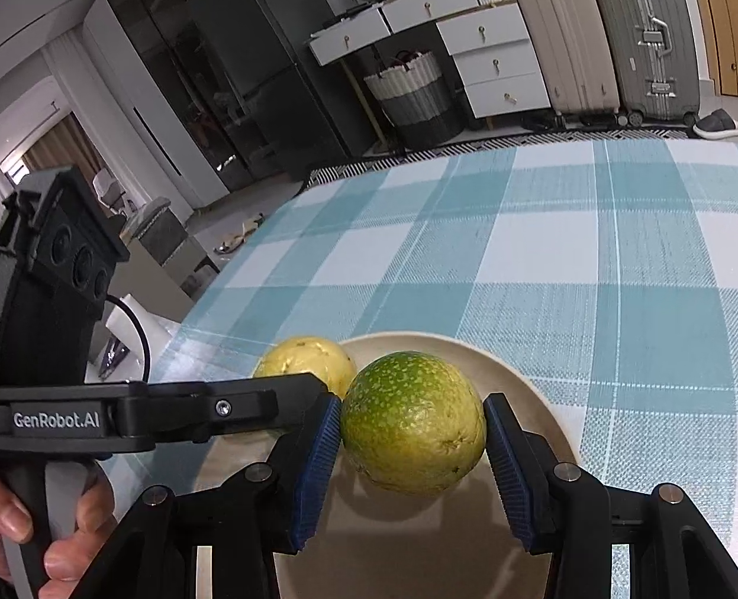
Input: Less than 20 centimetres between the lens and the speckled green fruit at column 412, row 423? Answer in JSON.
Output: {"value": true}
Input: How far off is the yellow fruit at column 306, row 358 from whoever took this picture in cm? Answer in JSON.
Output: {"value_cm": 14.6}
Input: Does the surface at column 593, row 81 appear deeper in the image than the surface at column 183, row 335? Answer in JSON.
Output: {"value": true}
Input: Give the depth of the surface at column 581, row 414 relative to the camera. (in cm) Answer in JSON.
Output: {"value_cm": 13.2}
